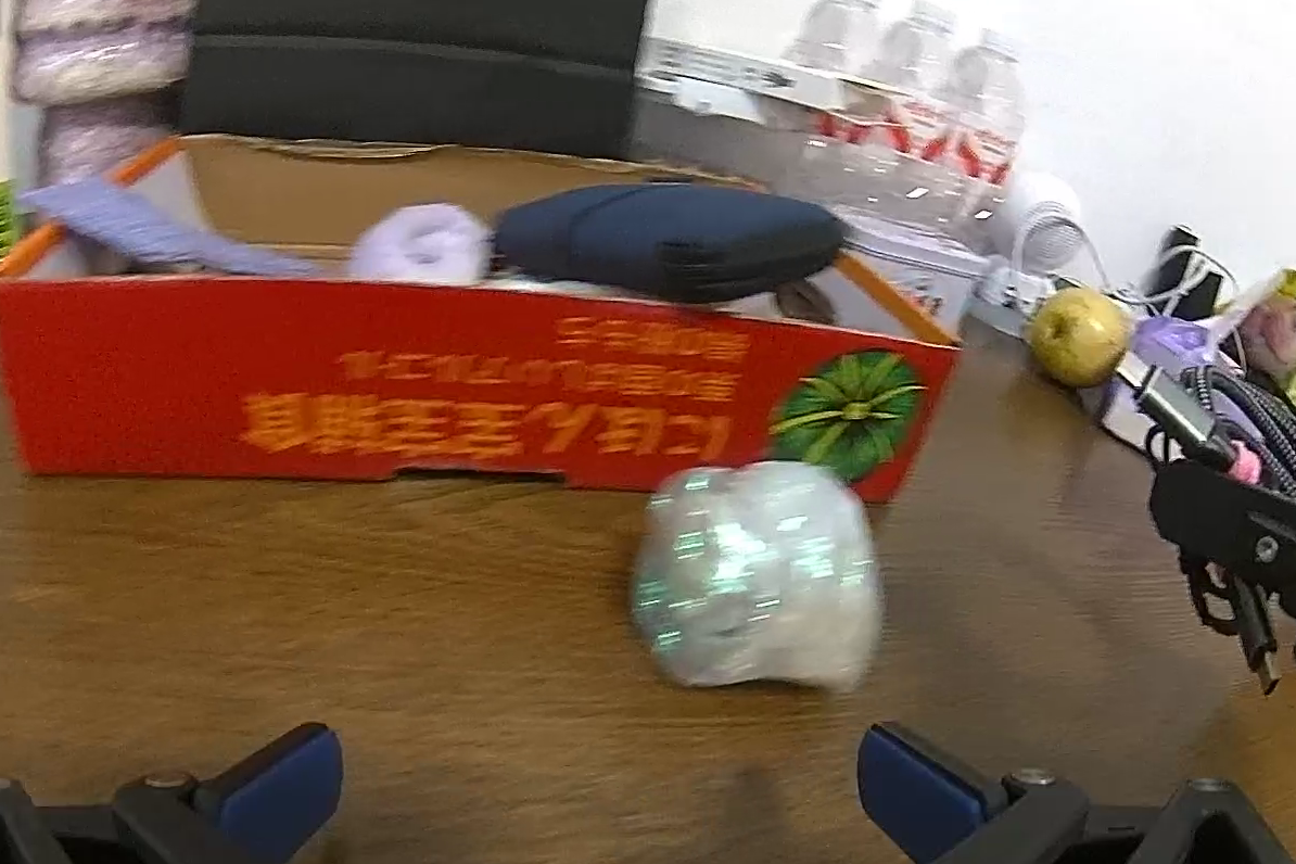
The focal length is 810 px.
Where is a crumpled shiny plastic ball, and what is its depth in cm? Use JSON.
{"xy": [758, 588], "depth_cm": 17.6}
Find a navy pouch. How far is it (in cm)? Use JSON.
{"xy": [671, 241], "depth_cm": 22.1}
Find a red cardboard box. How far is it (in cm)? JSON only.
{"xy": [389, 415], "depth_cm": 23.8}
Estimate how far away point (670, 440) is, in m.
0.265
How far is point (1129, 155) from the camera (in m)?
0.545
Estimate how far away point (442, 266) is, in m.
0.268
